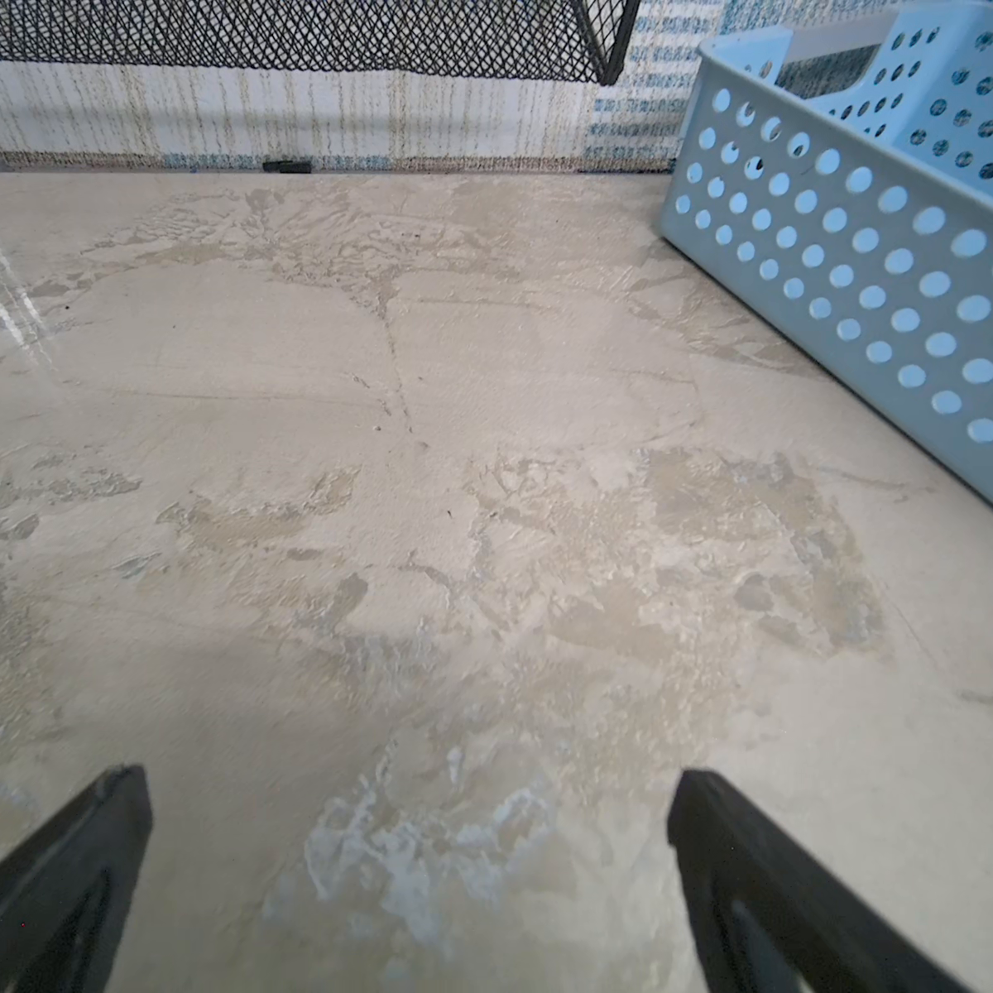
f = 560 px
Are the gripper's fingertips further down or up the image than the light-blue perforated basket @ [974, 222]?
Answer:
Down.
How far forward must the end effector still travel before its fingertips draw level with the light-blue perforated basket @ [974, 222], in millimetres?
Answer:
Around 144 mm.
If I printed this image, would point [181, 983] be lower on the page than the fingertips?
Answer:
Yes.
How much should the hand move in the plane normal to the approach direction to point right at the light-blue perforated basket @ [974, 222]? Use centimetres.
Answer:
Right 18.9 cm and up 7.7 cm.
